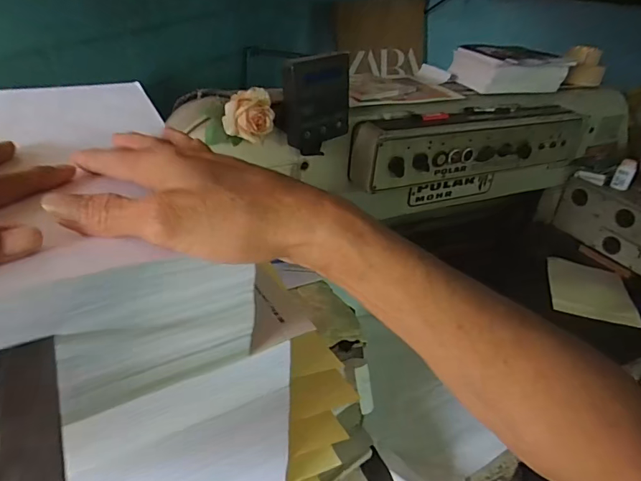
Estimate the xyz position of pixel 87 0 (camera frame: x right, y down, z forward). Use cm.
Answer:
(-73.4, -75.7, 137.9)

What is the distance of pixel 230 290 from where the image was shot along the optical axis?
0.252 meters

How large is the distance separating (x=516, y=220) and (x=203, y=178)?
1.415 meters

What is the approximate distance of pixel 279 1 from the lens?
2.387m

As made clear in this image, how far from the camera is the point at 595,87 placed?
1212mm

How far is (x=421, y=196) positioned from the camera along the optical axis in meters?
1.080

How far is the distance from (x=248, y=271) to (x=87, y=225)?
8.5cm

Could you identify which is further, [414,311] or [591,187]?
[591,187]

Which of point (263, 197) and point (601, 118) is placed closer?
point (263, 197)

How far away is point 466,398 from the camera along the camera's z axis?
261 mm

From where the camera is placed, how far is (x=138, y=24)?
1644 millimetres

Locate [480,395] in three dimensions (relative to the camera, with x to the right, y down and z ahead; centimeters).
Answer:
(9.3, 9.0, 25.4)

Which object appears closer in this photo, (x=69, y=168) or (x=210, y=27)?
(x=69, y=168)

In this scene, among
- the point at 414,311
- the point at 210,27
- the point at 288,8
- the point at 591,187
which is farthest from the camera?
the point at 288,8

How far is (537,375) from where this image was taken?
0.236 meters

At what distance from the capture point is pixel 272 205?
210 millimetres

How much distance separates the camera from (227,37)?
2257 millimetres

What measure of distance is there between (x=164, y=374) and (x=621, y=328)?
132.9 cm

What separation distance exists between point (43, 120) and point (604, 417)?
42.8 centimetres

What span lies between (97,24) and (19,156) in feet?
4.748

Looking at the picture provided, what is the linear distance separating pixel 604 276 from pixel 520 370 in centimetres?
126.6

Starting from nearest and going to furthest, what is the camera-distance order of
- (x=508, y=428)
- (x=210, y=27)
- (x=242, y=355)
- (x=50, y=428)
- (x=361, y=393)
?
1. (x=50, y=428)
2. (x=508, y=428)
3. (x=242, y=355)
4. (x=361, y=393)
5. (x=210, y=27)

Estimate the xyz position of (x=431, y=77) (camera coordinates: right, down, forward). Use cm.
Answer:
(27.8, -40.6, 109.4)
